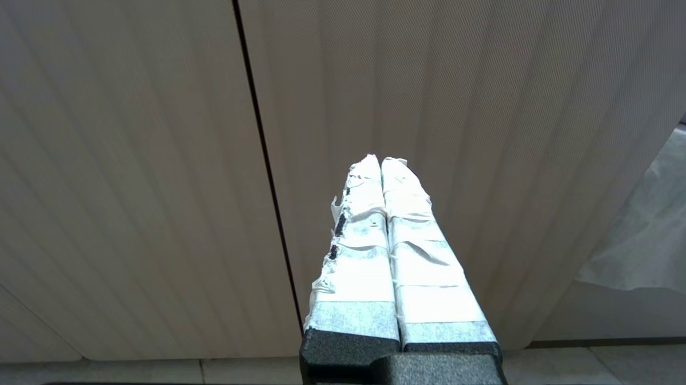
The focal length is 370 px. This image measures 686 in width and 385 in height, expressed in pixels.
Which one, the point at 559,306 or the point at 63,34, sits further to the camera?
the point at 559,306

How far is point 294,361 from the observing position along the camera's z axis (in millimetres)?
718

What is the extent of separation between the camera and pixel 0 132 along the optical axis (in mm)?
355

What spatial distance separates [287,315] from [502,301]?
335 millimetres

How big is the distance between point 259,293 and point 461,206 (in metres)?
0.307

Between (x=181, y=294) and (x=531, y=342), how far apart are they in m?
0.640

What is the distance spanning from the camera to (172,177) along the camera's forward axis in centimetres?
39.1

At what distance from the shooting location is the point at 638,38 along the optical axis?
0.302 m

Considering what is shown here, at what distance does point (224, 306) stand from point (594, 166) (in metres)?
0.518

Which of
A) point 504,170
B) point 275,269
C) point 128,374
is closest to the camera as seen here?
point 504,170

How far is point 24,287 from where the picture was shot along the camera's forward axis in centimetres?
53.9

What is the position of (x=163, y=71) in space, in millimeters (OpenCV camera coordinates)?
(-150, -101, 313)

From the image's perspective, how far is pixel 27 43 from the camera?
11.72 inches

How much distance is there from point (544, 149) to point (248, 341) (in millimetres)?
546

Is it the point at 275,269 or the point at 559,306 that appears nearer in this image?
the point at 275,269

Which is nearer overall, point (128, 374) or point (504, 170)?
point (504, 170)

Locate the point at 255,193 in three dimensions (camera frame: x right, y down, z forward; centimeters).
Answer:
(-9.6, 0.1, 40.7)

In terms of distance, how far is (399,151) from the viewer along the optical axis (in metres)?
0.374

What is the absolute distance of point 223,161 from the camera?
0.377m

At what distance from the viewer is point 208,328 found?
61.1cm

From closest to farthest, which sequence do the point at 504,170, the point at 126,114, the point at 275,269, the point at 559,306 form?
the point at 126,114 → the point at 504,170 → the point at 275,269 → the point at 559,306

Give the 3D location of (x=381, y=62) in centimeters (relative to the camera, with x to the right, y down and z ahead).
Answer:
(3.2, -10.9, 31.1)

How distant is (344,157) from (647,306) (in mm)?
598
